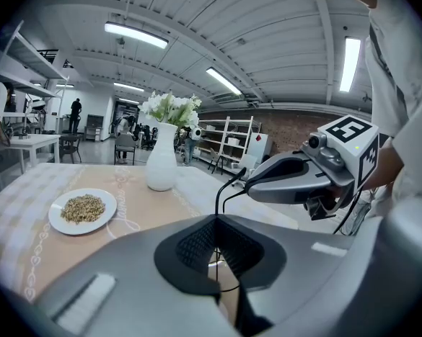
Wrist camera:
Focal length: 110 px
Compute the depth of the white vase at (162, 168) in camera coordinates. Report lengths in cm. 29.9 cm
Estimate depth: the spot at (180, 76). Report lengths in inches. 108.9 in
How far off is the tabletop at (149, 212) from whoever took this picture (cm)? 22.4 cm
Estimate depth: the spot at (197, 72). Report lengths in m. 2.429 m
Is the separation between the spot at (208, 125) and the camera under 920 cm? yes
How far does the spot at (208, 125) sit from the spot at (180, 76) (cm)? 223.8 cm
